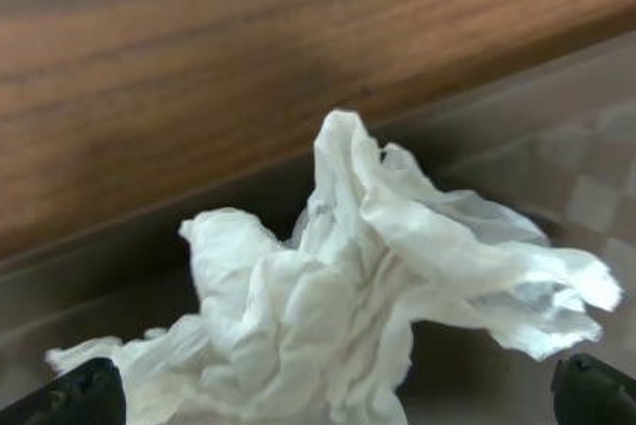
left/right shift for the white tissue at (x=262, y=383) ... 1.4 cm to the left
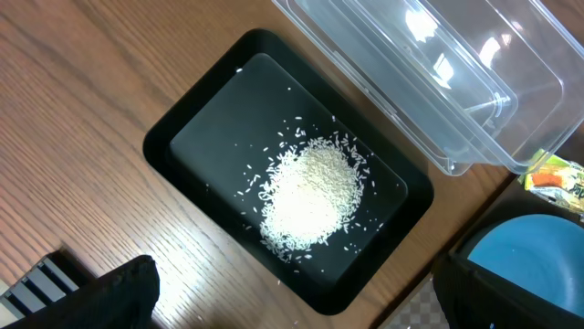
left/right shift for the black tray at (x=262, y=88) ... 3.7 cm to the left
